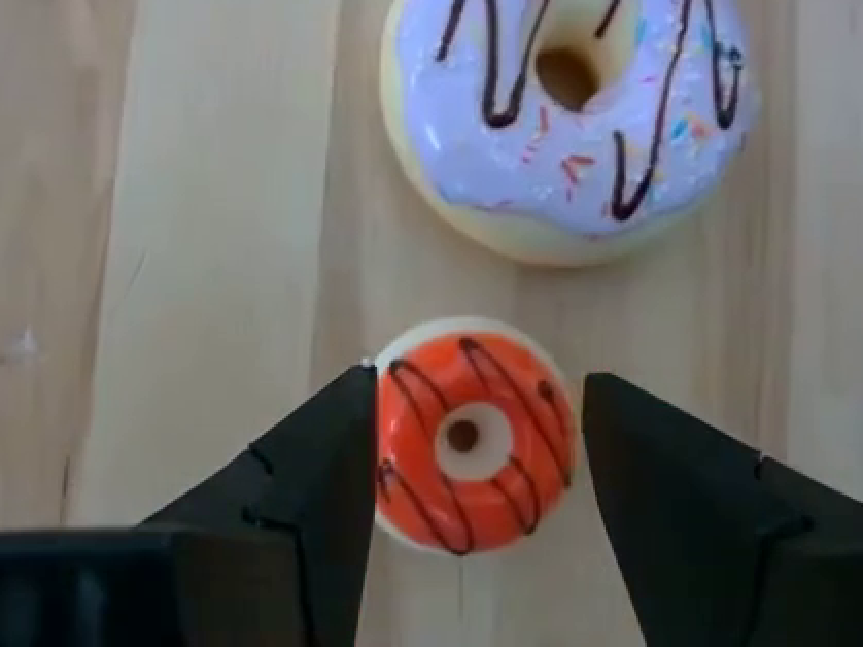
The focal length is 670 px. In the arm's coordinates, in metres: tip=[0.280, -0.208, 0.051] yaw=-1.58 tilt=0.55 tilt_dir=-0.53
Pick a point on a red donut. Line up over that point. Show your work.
Red donut: pixel (468, 435)
Where the gripper would land: (447, 392)
Gap right in the picture ≈ 0.005 m
Gap up in the picture ≈ -0.008 m
Picture right, in the arm's axes = (cos(yaw), sin(yaw)) = (cos(-1.58), sin(-1.58)) = (-0.009, -1.000)
Picture up, in the arm's axes = (-sin(yaw), cos(yaw)) = (1.000, -0.009)
Move = gap right * picture right + gap up * picture up = 0.005 * (-0.009, -1.000) + (-0.008) * (1.000, -0.009) = (-0.008, -0.005) m
Goal = tip + move = (0.280, -0.208) + (-0.008, -0.005) = (0.272, -0.213) m
Distance to move = sqrt((-0.008)^2 + (-0.005)^2) = 0.009 m
Lined up before moving (within 0.02 m)? 0.009 < 0.02, so yes
